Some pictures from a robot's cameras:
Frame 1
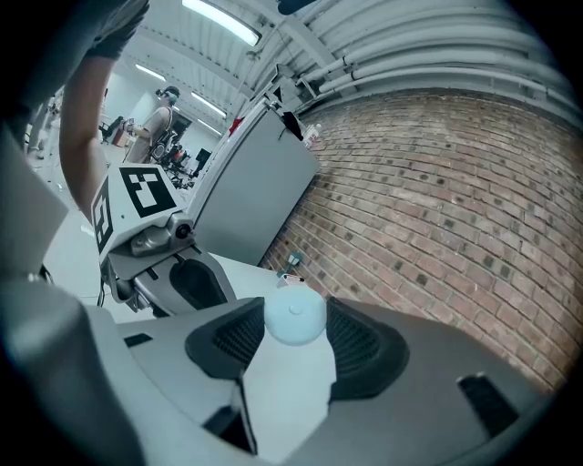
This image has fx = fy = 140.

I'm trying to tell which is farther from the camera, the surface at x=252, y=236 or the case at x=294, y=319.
The more distant is the surface at x=252, y=236.
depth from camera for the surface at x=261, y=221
About 84.6 cm from the camera.
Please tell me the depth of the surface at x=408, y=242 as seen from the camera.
Roughly 44.6 cm from the viewpoint.
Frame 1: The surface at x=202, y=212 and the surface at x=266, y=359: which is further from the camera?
The farther one is the surface at x=202, y=212.
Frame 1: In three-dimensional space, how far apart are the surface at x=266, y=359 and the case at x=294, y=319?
approx 31.2 cm
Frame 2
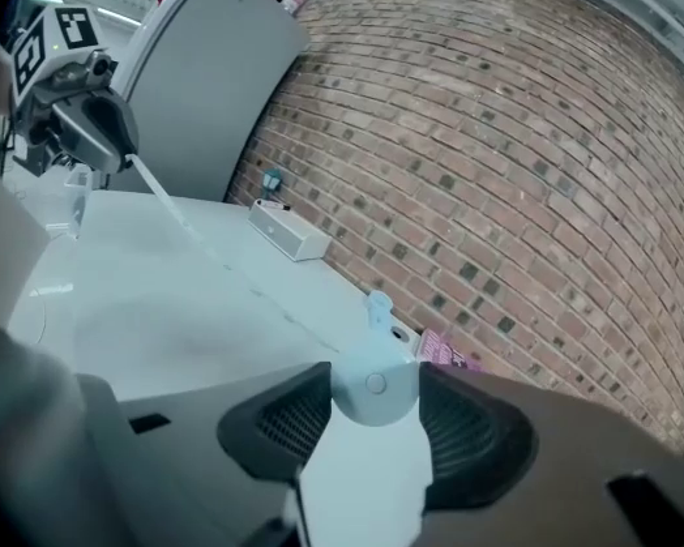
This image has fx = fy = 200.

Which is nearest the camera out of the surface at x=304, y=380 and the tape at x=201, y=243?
The surface at x=304, y=380 is nearer.
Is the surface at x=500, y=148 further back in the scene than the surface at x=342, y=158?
no
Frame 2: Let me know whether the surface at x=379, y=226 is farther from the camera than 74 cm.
no
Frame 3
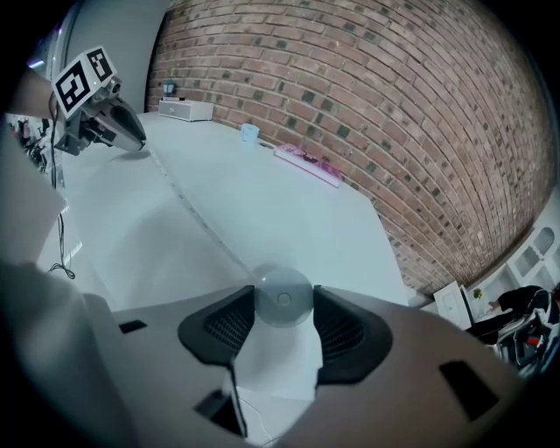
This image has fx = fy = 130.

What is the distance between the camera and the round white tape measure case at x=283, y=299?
Somewhere near 10.7 cm.
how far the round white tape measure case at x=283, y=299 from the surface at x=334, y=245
My estimate is 14.1 cm.
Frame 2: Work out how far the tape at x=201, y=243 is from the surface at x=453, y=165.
Somewhere around 65.6 cm.
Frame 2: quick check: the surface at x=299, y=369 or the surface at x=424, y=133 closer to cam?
The surface at x=299, y=369 is in front.
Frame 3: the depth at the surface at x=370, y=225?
Depth: 33.2 cm.
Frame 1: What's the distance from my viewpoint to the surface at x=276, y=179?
About 77.8 cm from the camera.
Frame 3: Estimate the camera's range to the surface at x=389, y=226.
The depth is 59.5 cm.
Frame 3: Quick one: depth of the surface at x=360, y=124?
The surface at x=360, y=124 sits about 38.5 cm away.
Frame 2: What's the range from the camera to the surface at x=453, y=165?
It's about 43.2 cm away.
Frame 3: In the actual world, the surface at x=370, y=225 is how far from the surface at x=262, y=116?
roughly 57.2 cm
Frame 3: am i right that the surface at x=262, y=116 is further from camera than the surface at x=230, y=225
yes
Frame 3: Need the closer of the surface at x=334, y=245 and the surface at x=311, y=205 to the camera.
I'd say the surface at x=334, y=245.
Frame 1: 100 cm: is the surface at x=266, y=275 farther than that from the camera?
no
